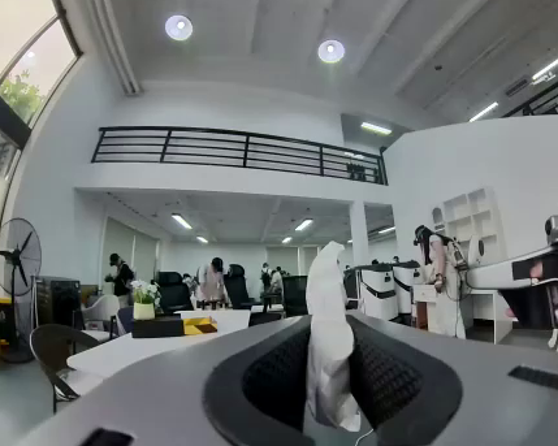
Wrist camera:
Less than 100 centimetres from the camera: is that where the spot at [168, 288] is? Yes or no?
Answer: No.
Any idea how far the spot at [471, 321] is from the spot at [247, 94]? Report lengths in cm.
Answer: They're about 593.3 centimetres apart.
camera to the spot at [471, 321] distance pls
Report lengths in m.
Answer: Close to 1.744 metres.
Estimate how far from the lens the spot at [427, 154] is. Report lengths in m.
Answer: It's roughly 2.783 metres from the lens.
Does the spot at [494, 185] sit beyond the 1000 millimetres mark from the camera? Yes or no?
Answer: Yes.
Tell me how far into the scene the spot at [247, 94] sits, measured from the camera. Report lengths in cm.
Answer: Approximately 399.1 centimetres.
